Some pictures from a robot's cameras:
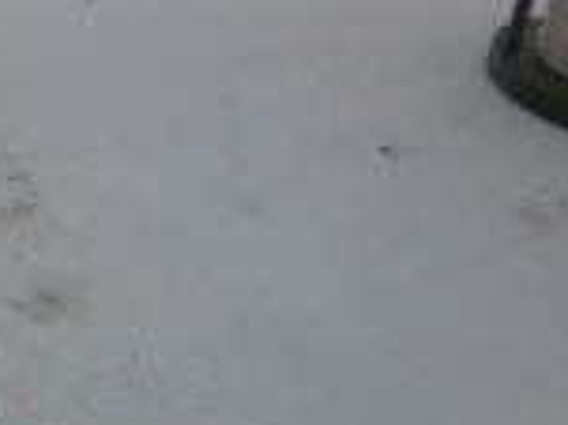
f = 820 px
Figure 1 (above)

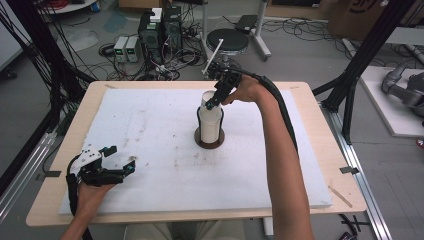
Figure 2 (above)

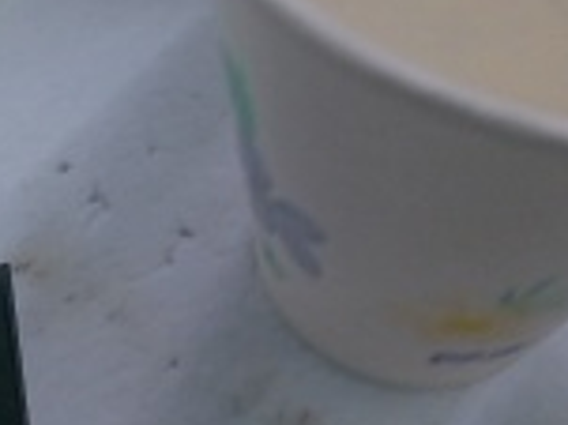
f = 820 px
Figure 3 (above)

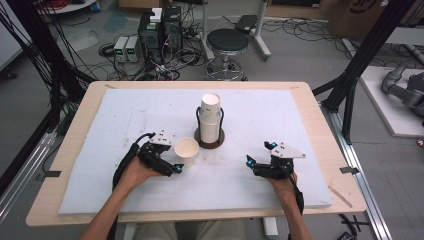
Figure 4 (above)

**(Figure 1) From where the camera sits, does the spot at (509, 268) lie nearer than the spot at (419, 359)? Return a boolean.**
False

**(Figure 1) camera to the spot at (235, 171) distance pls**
0.248 metres.

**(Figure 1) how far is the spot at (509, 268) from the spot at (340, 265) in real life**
0.047 metres.

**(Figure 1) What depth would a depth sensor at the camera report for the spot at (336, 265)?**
0.215 metres.

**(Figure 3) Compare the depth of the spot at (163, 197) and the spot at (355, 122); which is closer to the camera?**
The spot at (355, 122).

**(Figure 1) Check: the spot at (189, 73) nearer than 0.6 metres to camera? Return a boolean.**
True

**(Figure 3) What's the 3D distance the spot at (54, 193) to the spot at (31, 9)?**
0.042 metres.

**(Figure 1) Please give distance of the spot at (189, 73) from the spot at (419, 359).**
0.157 metres.

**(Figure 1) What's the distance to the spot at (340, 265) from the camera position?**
0.215 metres.

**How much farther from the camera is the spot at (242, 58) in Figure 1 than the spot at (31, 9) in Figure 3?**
0.156 metres.

